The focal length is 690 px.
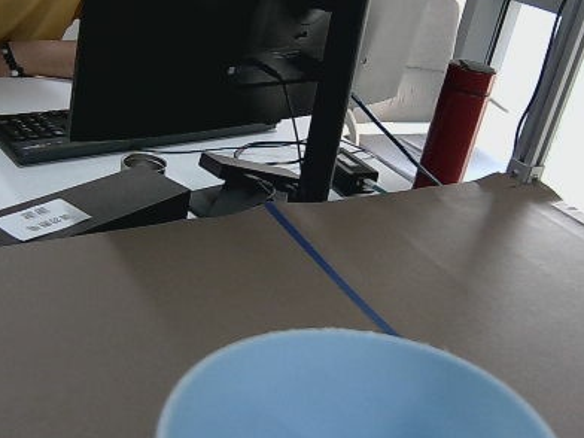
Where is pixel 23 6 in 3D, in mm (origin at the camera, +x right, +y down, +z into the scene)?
(-425, -336, 1060)

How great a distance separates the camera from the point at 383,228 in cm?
71.2

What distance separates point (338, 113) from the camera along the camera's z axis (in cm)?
75.2

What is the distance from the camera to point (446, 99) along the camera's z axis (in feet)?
2.917

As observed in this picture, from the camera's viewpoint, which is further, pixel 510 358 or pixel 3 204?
pixel 3 204

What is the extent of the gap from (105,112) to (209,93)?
0.416 ft

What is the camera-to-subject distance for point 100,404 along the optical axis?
41.3 cm

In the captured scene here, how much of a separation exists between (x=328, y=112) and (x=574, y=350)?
343 millimetres

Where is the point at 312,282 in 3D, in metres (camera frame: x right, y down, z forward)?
(0.017, 0.053, 0.587)

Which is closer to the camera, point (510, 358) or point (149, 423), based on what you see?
point (149, 423)

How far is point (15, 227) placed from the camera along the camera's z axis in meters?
0.609

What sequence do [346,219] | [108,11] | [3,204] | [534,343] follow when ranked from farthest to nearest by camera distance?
[3,204], [346,219], [108,11], [534,343]

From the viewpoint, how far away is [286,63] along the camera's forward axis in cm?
81.0

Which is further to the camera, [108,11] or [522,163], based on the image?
[522,163]

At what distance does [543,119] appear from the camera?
2.792ft

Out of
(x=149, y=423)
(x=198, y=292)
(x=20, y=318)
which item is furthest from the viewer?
(x=198, y=292)

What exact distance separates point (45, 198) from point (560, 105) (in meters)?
0.611

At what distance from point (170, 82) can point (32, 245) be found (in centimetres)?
25.0

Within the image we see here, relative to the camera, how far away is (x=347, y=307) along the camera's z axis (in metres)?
0.566

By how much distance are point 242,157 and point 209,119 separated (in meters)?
0.264

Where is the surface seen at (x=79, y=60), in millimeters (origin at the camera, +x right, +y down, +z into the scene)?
(-199, -148, 631)

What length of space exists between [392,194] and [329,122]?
11.5cm

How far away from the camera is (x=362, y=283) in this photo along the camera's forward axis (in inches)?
23.76
